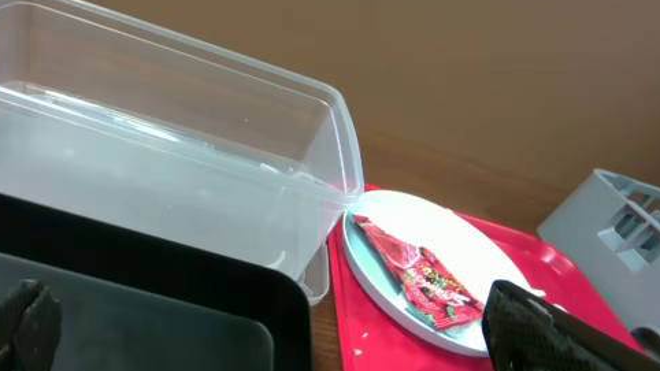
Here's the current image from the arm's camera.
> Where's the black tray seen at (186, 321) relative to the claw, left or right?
I'm going with left.
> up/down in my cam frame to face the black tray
Down, toward the black tray.
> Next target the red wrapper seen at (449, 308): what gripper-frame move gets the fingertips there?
It needs 13.3 centimetres to the right, 18.2 centimetres down and 17.2 centimetres forward.
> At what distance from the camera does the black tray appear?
Approximately 28.1 centimetres.
